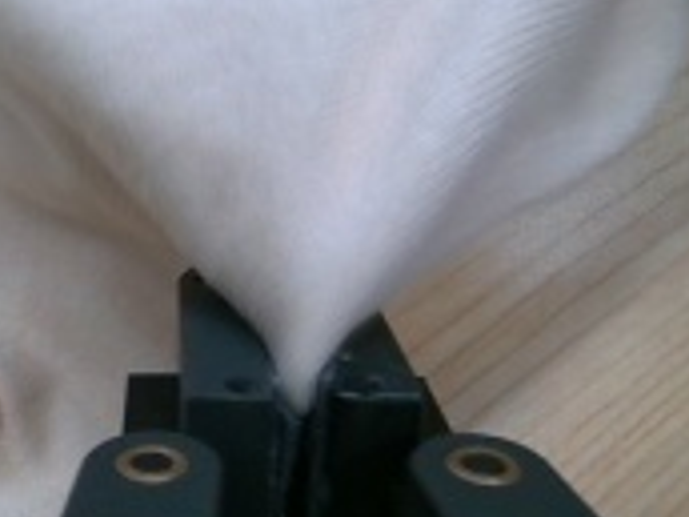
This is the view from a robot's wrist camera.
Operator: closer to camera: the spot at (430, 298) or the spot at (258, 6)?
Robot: The spot at (258, 6)
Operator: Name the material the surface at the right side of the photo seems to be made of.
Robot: Wood or wood-look laminate
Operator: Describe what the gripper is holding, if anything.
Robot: The gripper is pinching a piece of pale fabric between its jaws.
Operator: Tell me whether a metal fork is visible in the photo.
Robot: No, there is no metal fork in view.
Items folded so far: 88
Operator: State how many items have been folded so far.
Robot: So far, 88 items have been folded.
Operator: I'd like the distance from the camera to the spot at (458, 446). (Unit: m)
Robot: 0.076 metres
